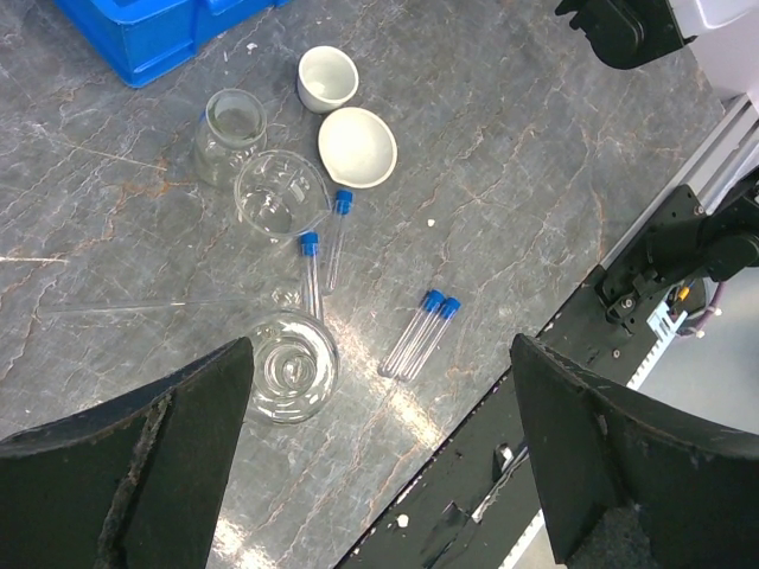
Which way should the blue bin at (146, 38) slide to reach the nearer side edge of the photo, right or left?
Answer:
left
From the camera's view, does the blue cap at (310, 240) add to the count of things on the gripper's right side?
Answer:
no
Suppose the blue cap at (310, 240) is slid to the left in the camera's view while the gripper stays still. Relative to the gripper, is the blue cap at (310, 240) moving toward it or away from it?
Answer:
away from it
